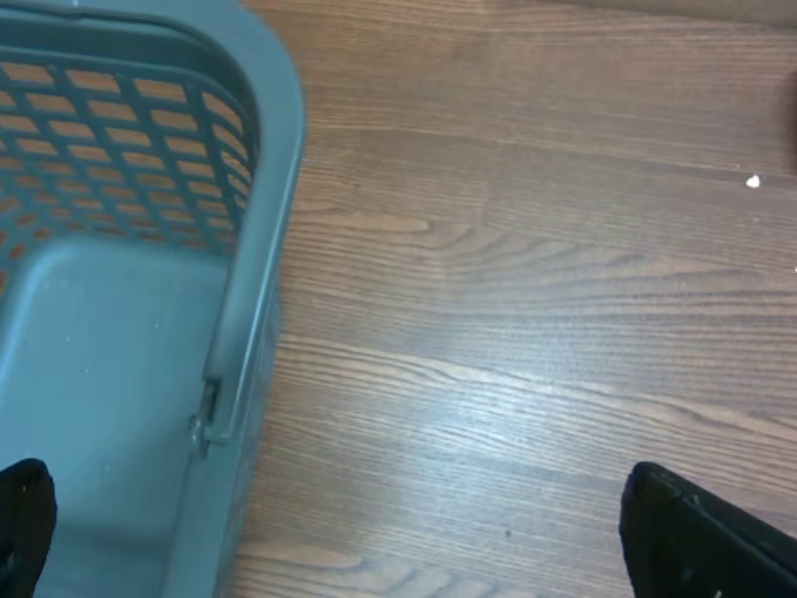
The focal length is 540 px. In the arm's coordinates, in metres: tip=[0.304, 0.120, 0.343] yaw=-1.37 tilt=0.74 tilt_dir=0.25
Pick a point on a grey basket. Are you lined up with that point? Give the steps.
Grey basket: at (50, 143)
Spot straight below the gripper: (348, 464)
Error right in the image ≈ -0.177 m
Error up in the image ≈ 0.185 m
Image right, in the arm's axes = (cos(yaw), sin(yaw)) = (cos(-1.37), sin(-1.37)) = (0.199, -0.980)
Image up, in the arm's axes = (-sin(yaw), cos(yaw)) = (0.980, 0.199)
Move = error right × image right + error up × image up = -0.177 × (0.199, -0.980) + 0.185 × (0.980, 0.199) = (0.146, 0.210) m
Goal = tip + move = (0.304, 0.120) + (0.146, 0.210) = (0.450, 0.330) m
Length of the move = √(0.146² + 0.210²) = 0.256 m
Lined up (within 0.02 m)? 0.256 ≥ 0.02, so no
